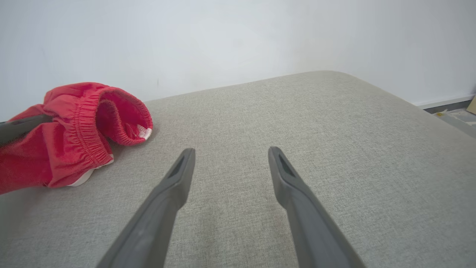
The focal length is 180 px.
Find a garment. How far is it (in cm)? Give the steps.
Location: (70, 130)
Edge pixels: (42, 104), (89, 175)
Size in pixels = √((89 - 42)² + (175 - 104)²) = 85 px
Physical size ≈ 8.8 cm
Distance = focal length · physical size / size in pixels = 180 · 8.8 / 85 = 18.6 cm
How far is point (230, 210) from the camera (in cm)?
16.4
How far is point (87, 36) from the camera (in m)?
0.458
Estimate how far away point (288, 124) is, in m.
0.253
